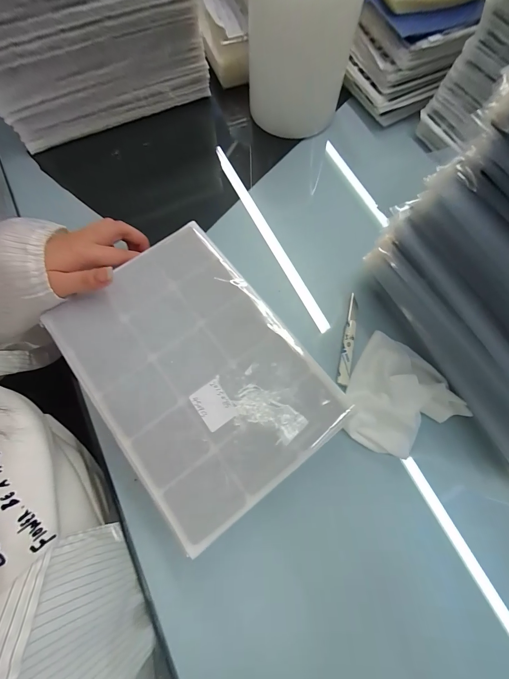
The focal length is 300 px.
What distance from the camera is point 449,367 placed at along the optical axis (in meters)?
0.307

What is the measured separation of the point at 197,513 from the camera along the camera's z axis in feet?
0.831

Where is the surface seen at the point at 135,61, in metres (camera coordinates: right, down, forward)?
(-0.150, -0.349, 0.374)

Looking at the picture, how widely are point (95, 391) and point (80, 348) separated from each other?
0.161 ft

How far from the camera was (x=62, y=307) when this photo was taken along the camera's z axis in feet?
1.005

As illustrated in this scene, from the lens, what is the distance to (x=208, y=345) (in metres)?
0.296

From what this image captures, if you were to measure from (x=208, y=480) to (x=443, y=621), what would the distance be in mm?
300

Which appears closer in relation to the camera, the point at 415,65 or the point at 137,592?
the point at 137,592

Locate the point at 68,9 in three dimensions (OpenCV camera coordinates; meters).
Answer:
(-0.190, -0.337, 0.304)

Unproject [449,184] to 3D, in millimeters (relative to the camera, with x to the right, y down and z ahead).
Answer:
(154, -122, 235)

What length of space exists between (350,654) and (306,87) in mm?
797

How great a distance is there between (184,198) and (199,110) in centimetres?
15.1

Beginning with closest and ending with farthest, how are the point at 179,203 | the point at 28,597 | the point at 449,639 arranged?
the point at 28,597, the point at 449,639, the point at 179,203

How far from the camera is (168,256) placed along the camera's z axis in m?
0.327

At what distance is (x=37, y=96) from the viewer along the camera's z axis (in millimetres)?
363

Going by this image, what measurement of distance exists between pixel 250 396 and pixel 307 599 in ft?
0.924

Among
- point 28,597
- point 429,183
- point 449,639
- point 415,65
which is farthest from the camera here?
point 415,65

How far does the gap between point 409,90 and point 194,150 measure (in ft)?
1.078

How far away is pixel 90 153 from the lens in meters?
0.439

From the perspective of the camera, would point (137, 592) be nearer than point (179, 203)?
Yes

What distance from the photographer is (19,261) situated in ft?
0.901

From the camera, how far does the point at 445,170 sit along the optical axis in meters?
0.237

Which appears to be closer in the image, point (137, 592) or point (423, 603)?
point (137, 592)
